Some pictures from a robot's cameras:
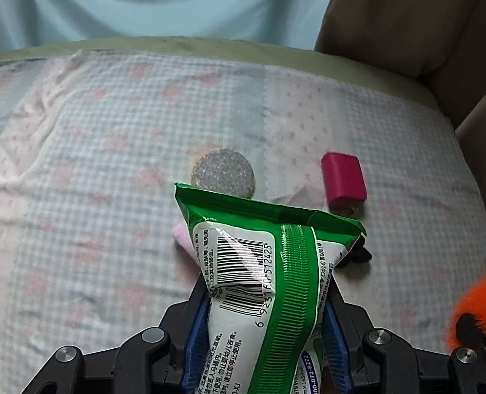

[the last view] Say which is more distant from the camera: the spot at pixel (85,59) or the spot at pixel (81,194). The spot at pixel (85,59).
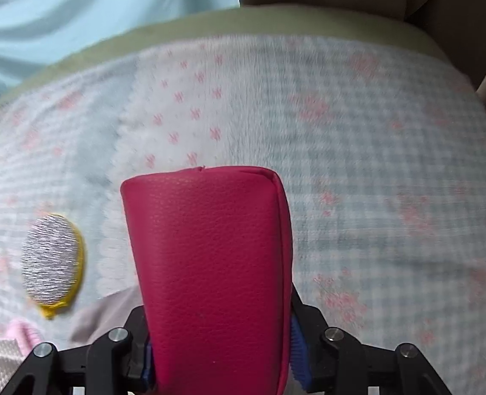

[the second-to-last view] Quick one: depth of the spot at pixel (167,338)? 7.4 centimeters.
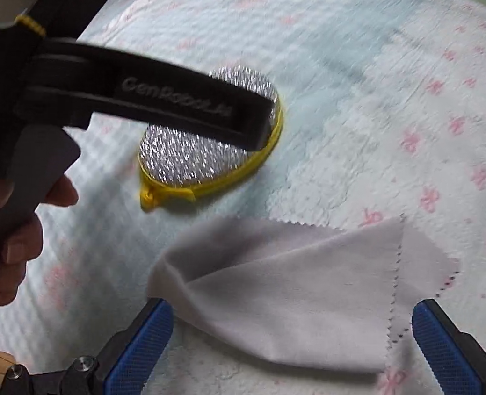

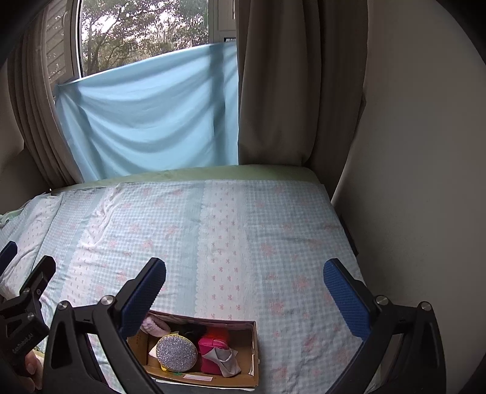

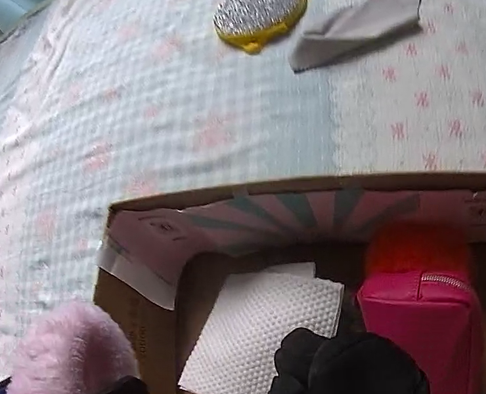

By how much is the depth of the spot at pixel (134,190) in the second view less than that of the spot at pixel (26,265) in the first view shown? 29.0 centimeters.
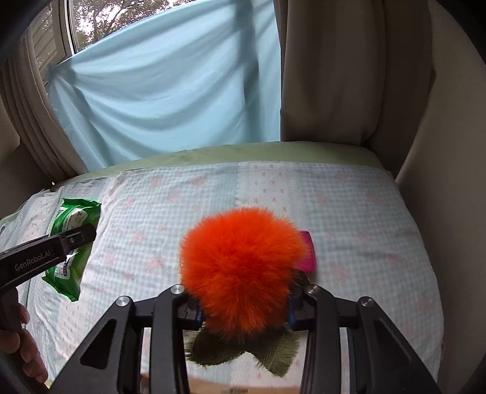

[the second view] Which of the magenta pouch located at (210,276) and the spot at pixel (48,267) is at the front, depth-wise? The magenta pouch located at (210,276).
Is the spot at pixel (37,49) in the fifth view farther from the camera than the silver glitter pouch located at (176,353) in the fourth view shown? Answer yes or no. Yes.
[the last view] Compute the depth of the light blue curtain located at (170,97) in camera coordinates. 68.3 centimeters.
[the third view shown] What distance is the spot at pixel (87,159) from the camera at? 23.6 centimeters.
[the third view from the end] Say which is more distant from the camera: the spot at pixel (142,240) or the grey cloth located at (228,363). The spot at pixel (142,240).
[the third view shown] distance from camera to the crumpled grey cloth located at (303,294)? 12.4 centimeters.
